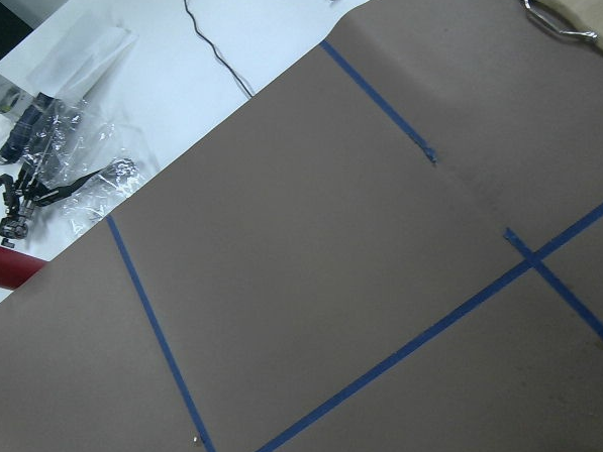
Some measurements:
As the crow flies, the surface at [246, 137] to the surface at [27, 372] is 17.7 inches.
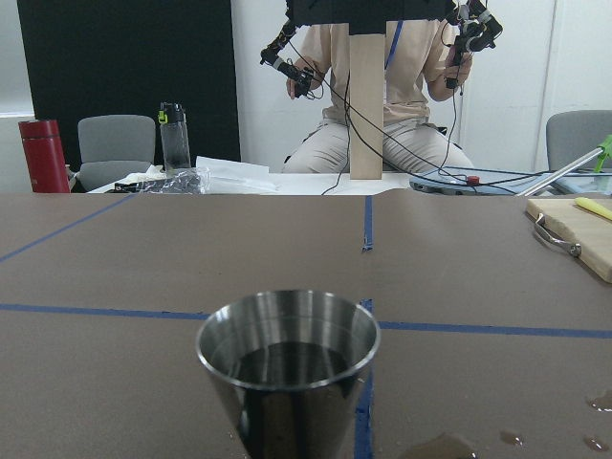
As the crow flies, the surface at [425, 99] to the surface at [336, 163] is 17.9 inches.
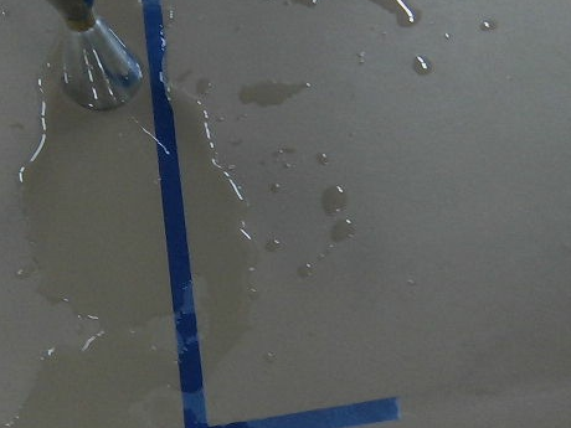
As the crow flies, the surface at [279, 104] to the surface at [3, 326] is 7.0 inches.
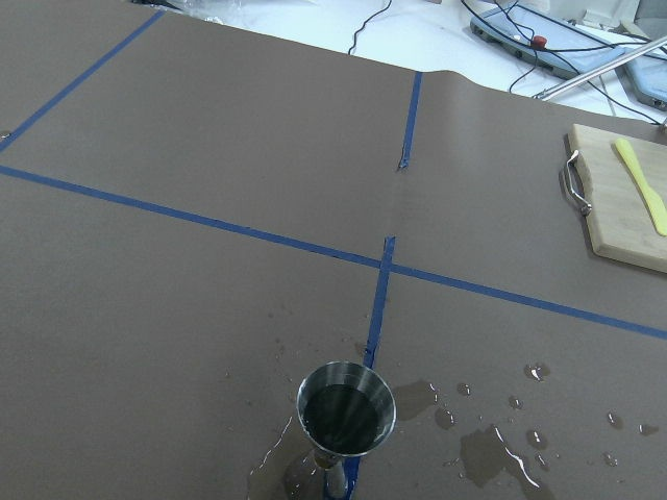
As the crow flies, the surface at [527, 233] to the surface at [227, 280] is 12.4 inches.
